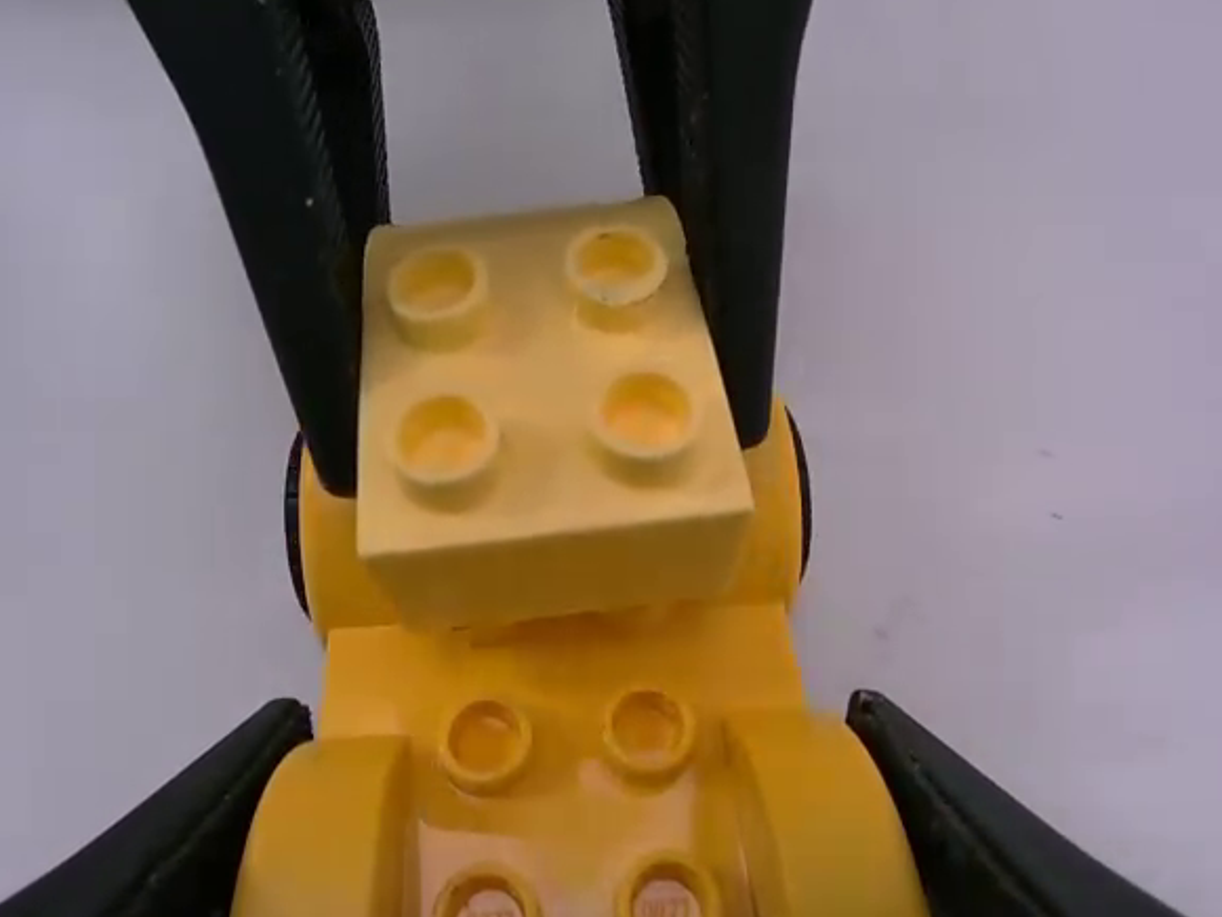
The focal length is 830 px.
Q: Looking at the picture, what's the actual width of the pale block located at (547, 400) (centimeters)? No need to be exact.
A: My estimate is 3 centimeters.
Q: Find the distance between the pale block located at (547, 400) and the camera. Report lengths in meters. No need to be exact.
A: Roughly 0.07 meters from the viewpoint.
